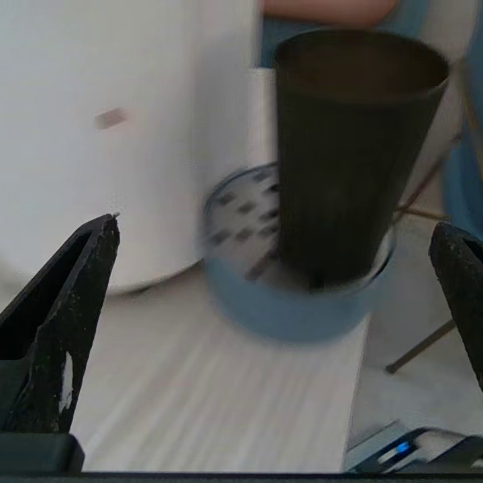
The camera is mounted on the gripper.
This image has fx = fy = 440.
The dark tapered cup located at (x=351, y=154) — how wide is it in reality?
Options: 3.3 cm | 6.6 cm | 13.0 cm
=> 6.6 cm
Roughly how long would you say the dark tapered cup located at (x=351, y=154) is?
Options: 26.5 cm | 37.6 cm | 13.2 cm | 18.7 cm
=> 13.2 cm
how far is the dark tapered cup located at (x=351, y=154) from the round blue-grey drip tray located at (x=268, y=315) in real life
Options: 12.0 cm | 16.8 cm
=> 12.0 cm
